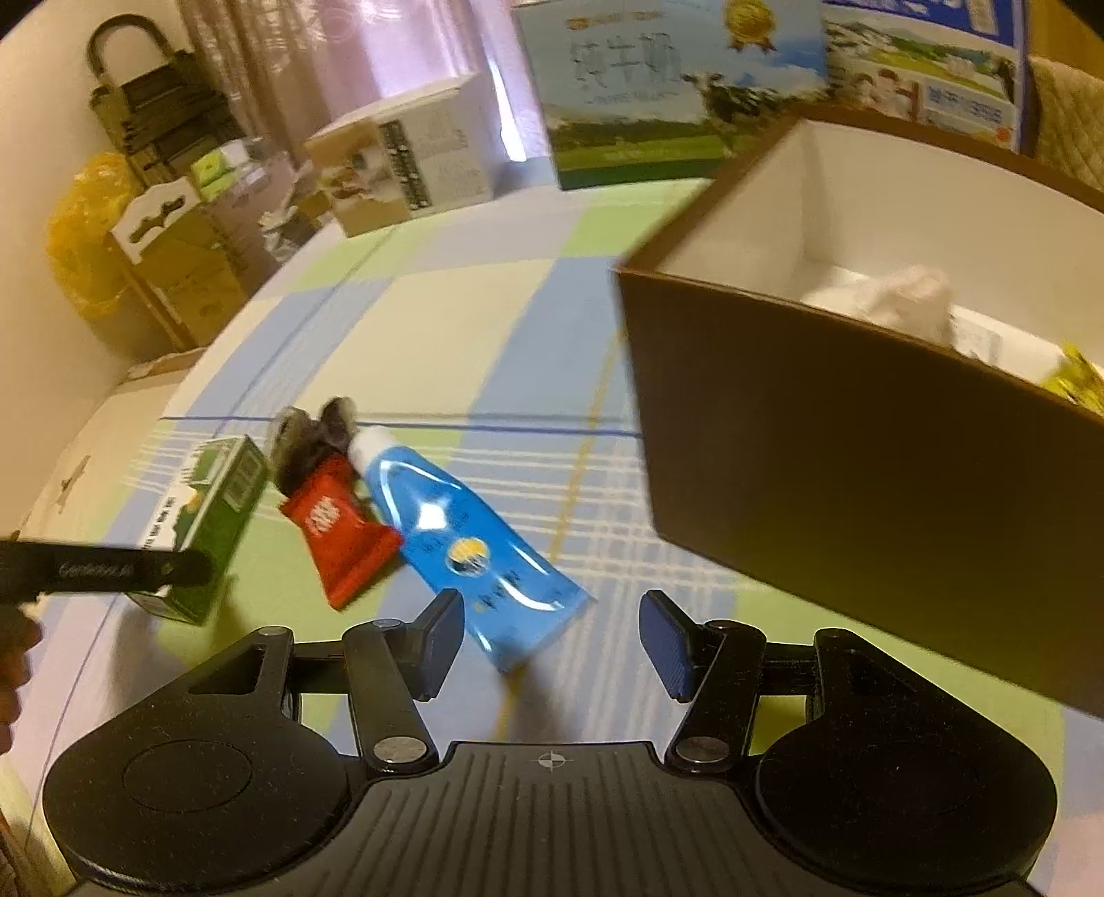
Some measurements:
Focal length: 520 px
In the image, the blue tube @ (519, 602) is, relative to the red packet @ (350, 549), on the right.
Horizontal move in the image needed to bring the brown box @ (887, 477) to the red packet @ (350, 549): left.
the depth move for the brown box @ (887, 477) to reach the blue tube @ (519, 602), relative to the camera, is farther
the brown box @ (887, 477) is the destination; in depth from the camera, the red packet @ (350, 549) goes closer
